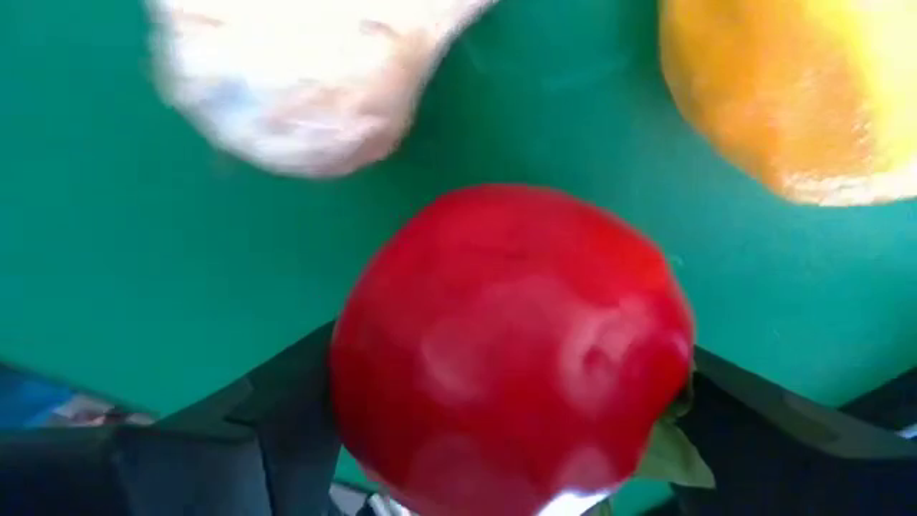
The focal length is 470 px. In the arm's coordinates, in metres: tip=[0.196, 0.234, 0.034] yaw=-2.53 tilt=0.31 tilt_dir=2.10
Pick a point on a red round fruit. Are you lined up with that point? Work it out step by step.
Red round fruit: at (512, 341)
Where the gripper would land: (498, 257)
Error right in the picture ≈ -0.002 m
Error up in the picture ≈ 0.028 m (as if seen from straight overhead; perspective puts the point's pixel below the landing spot)
Picture right, in the arm's axes = (cos(yaw), sin(yaw)) = (cos(-2.53), sin(-2.53)) = (-0.819, -0.574)
Picture up, in the arm's axes = (-sin(yaw), cos(yaw)) = (0.574, -0.819)
Move = error right · picture right + error up · picture up = -0.002 · (-0.819, -0.574) + 0.028 · (0.574, -0.819) = (0.018, -0.022) m
New position = tip + move = (0.196, 0.234) + (0.018, -0.022) = (0.214, 0.212) m
Length of the move = √(0.018² + (-0.022)²) = 0.028 m
Lined up (within 0.02 m)? 0.028 ≥ 0.02, so no
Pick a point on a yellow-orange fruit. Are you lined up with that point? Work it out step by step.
Yellow-orange fruit: at (788, 86)
Where the gripper would land: (498, 257)
Error right in the picture ≈ 0.038 m
Error up in the picture ≈ 0.060 m
Picture right, in the arm's axes = (cos(yaw), sin(yaw)) = (cos(-2.53), sin(-2.53)) = (-0.819, -0.574)
Picture up, in the arm's axes = (-sin(yaw), cos(yaw)) = (0.574, -0.819)
Move = error right · picture right + error up · picture up = 0.038 · (-0.819, -0.574) + 0.060 · (0.574, -0.819) = (0.003, -0.071) m
New position = tip + move = (0.196, 0.234) + (0.003, -0.071) = (0.199, 0.163) m
Length of the move = √(0.003² + (-0.071)²) = 0.071 m
Lined up (within 0.02 m)? 0.071 ≥ 0.02, so no
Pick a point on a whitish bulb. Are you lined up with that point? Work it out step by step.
Whitish bulb: at (294, 78)
Where the gripper would land: (498, 257)
Error right in the picture ≈ -0.036 m
Error up in the picture ≈ 0.060 m
Picture right, in the arm's axes = (cos(yaw), sin(yaw)) = (cos(-2.53), sin(-2.53)) = (-0.819, -0.574)
Picture up, in the arm's axes = (-sin(yaw), cos(yaw)) = (0.574, -0.819)
Move = error right · picture right + error up · picture up = -0.036 · (-0.819, -0.574) + 0.060 · (0.574, -0.819) = (0.064, -0.028) m
New position = tip + move = (0.196, 0.234) + (0.064, -0.028) = (0.260, 0.206) m
Length of the move = √(0.064² + (-0.028)²) = 0.070 m
Lined up (within 0.02 m)? 0.070 ≥ 0.02, so no
